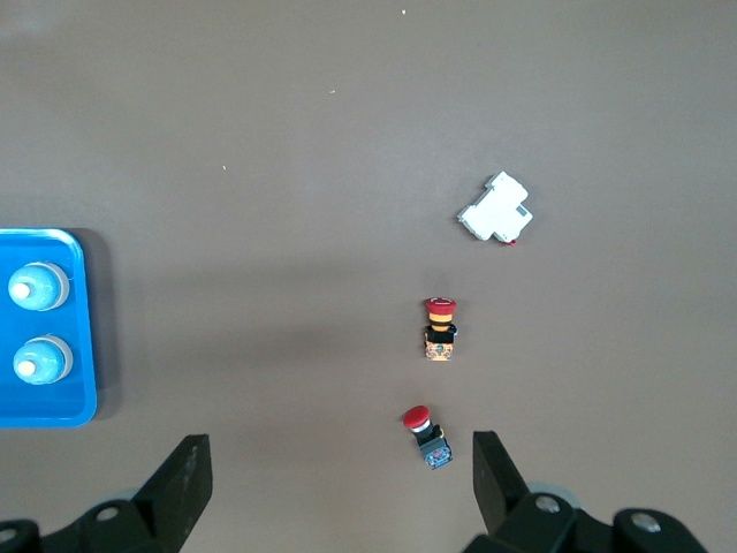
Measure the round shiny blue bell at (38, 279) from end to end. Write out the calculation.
Physical size ≈ 6.1 cm
Endpoints: (38, 262), (38, 310)
Apparent size = 310 − 262 = 48 px
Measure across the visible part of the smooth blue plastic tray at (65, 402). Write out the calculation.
Physical size ≈ 26.3 cm
Endpoints: (48, 229), (48, 426)
Apparent size = 426 − 229 = 197 px
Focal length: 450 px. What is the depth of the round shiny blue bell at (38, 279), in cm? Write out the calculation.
Distance = focal length × physical size / apparent size = 450 × 6.1 / 48 = 57.2 cm
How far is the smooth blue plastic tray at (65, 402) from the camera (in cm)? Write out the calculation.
Distance = focal length × physical size / apparent size = 450 × 26.3 / 197 = 60.1 cm
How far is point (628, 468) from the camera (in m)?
0.623
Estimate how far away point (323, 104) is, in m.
0.557
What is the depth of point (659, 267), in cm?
58.2
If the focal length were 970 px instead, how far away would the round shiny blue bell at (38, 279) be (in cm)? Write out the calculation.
Distance = focal length × physical size / apparent size = 970 × 6.1 / 48 = 123.3 cm
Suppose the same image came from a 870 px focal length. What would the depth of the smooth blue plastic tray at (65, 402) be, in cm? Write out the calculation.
Distance = focal length × physical size / apparent size = 870 × 26.3 / 197 = 116.1 cm
